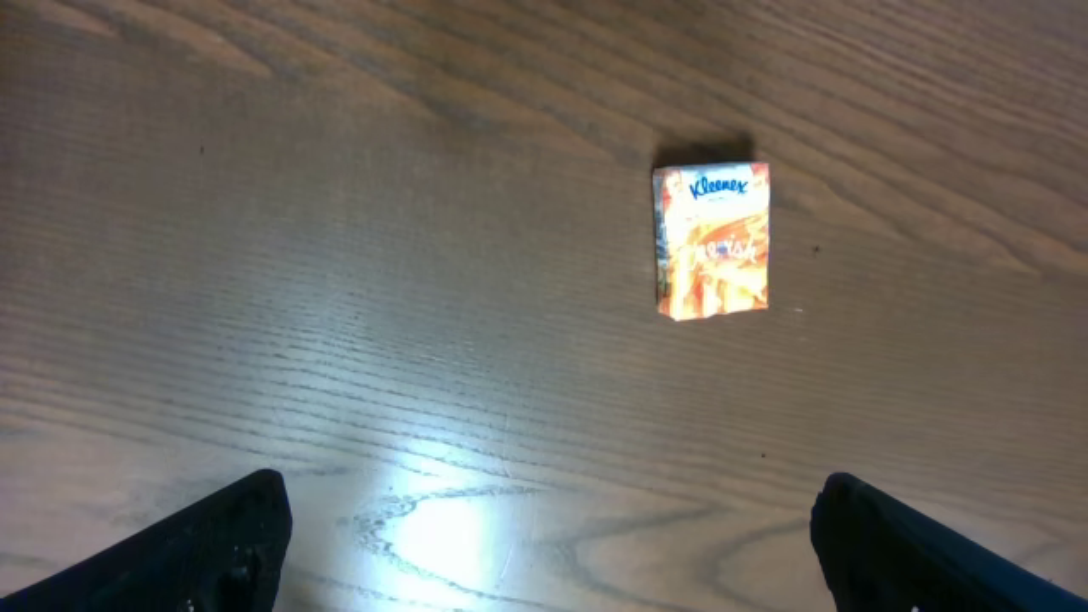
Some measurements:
**How wide must the gripper open to fit around the orange packet @ (711, 198)? Answer in a sentence.**
To fit around the orange packet @ (711, 198), the fingers should spread 2.2 inches.

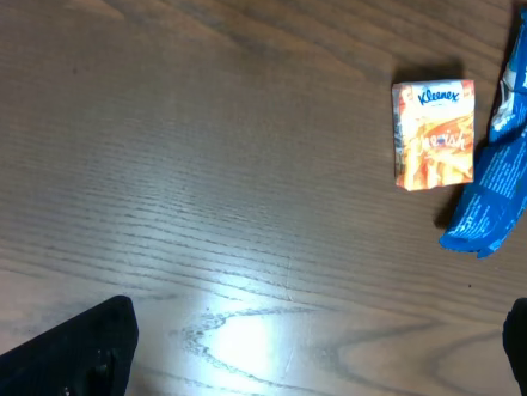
**How wide must the gripper open to fit around the small orange tissue pack @ (433, 104)? Answer in a sentence.**
To fit around the small orange tissue pack @ (433, 104), the fingers should spread 2.2 inches.

